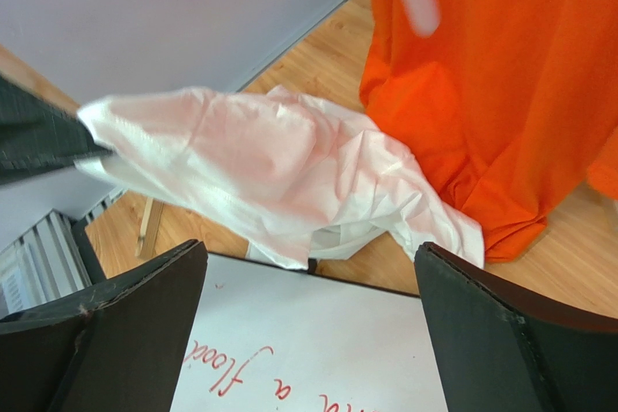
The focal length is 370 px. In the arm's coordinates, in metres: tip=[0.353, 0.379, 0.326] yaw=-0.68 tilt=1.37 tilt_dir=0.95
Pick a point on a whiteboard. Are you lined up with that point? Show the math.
Whiteboard: at (309, 346)
Going straight down, the gripper lands at: (380, 338)
Gap right in the picture: about -0.067 m
Gap up in the picture: about -0.006 m
Picture right, in the arm's axes = (cos(yaw), sin(yaw)) = (cos(-0.68), sin(-0.68)) = (0.778, -0.629)
Picture up, in the arm's axes = (-sin(yaw), cos(yaw)) = (0.629, 0.778)
Move = gap right * picture right + gap up * picture up = -0.067 * (0.778, -0.629) + (-0.006) * (0.629, 0.778) = (-0.056, 0.037) m
Goal = tip + move = (0.353, 0.379) + (-0.056, 0.037) = (0.297, 0.416) m
Distance to move = sqrt((-0.056)^2 + 0.037^2) = 0.067 m
Lined up (within 0.02 m)? 0.067 >= 0.02, so no
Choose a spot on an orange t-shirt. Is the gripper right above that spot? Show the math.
Orange t-shirt: at (505, 94)
Going straight down, the gripper lands at: (380, 338)
Gap right in the picture: about 0.139 m
Gap up in the picture: about 0.191 m
Picture right, in the arm's axes = (cos(yaw), sin(yaw)) = (cos(-0.68), sin(-0.68)) = (0.778, -0.629)
Picture up, in the arm's axes = (-sin(yaw), cos(yaw)) = (0.629, 0.778)
Move = gap right * picture right + gap up * picture up = 0.139 * (0.778, -0.629) + 0.191 * (0.629, 0.778) = (0.228, 0.061) m
Goal = tip + move = (0.353, 0.379) + (0.228, 0.061) = (0.581, 0.440) m
Distance to move = sqrt(0.228^2 + 0.061^2) = 0.236 m
Lined up (within 0.02 m)? 0.236 >= 0.02, so no
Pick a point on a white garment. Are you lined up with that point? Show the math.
White garment: at (211, 163)
Going straight down, the gripper lands at: (380, 338)
Gap right in the picture: about -0.075 m
Gap up in the picture: about 0.081 m
Picture right, in the arm's axes = (cos(yaw), sin(yaw)) = (cos(-0.68), sin(-0.68)) = (0.778, -0.629)
Picture up, in the arm's axes = (-sin(yaw), cos(yaw)) = (0.629, 0.778)
Move = gap right * picture right + gap up * picture up = -0.075 * (0.778, -0.629) + 0.081 * (0.629, 0.778) = (-0.007, 0.110) m
Goal = tip + move = (0.353, 0.379) + (-0.007, 0.110) = (0.346, 0.489) m
Distance to move = sqrt((-0.007)^2 + 0.110^2) = 0.110 m
Lined up (within 0.02 m)? 0.110 >= 0.02, so no
